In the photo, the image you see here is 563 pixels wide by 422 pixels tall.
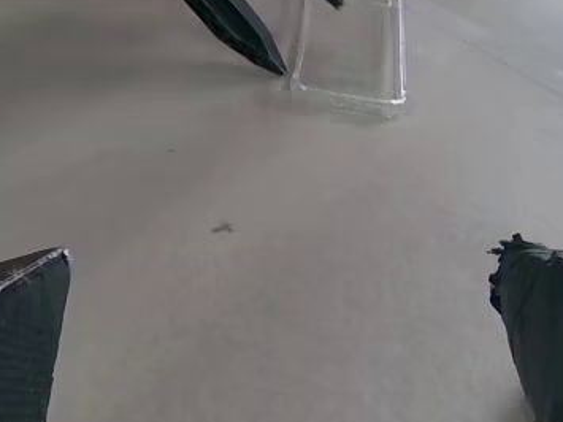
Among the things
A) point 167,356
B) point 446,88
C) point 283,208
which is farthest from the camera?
point 446,88

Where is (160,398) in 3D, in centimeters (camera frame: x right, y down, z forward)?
(-4.1, 6.4, 21.1)

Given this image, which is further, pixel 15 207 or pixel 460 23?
pixel 460 23

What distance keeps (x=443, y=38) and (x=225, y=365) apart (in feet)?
0.791

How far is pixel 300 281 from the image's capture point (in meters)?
0.250

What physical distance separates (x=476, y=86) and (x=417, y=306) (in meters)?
0.150

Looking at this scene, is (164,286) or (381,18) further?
(381,18)

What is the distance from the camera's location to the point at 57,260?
0.308 ft

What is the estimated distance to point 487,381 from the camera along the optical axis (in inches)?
9.08

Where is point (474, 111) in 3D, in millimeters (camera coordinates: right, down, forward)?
(98, -51, 330)

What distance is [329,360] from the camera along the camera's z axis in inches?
9.01

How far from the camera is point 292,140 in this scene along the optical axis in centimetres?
30.1

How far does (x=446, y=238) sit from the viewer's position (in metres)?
0.272

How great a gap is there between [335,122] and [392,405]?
145mm

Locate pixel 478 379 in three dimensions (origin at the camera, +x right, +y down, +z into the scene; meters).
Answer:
(0.070, 0.061, 0.231)

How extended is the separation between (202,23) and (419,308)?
203 millimetres

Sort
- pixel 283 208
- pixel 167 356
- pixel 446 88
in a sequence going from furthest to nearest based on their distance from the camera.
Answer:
pixel 446 88 > pixel 283 208 > pixel 167 356

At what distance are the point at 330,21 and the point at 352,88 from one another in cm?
6.0

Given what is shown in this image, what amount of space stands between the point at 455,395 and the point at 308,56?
0.643 ft

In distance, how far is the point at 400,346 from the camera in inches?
9.29

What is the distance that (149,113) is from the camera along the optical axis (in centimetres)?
30.2

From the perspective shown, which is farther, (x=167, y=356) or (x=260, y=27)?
(x=260, y=27)

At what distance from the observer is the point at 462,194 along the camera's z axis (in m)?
0.290
